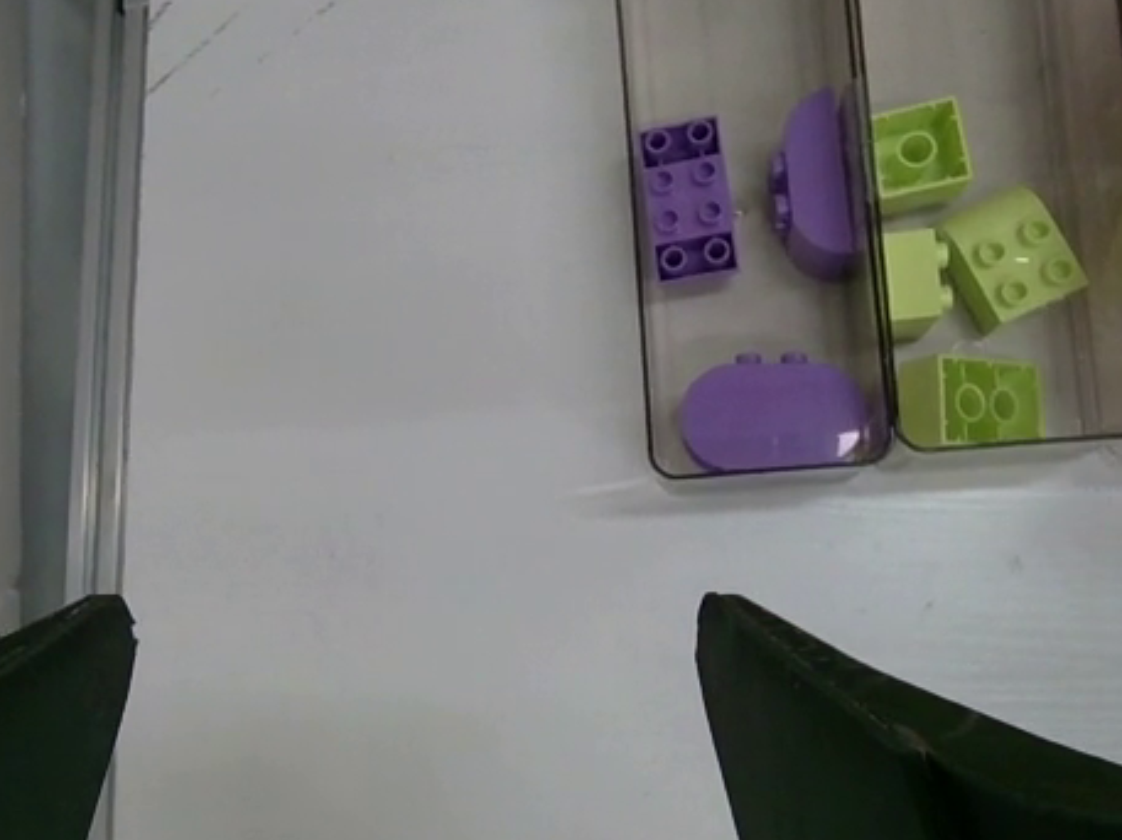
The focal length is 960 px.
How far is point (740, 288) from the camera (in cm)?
37.8
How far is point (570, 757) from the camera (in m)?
0.379
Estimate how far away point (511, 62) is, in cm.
41.3
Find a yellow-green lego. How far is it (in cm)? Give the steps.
Location: (1012, 261)
Edge pixels: (981, 204), (1034, 310)
Size in the image = √((1034 − 981)² + (310 − 204)²) = 119 px
Real size ≈ 4.2 cm
Depth = focal length × real size / size in the image = 960 × 4.2 / 119 = 33.9 cm
